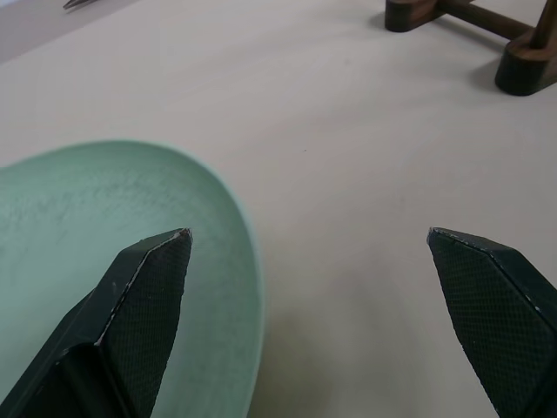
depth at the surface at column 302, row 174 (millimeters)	171
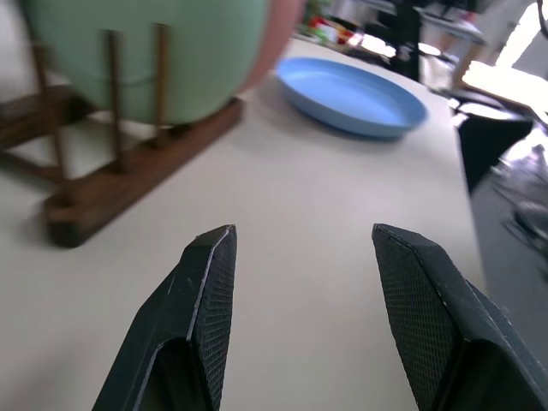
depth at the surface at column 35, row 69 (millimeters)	132
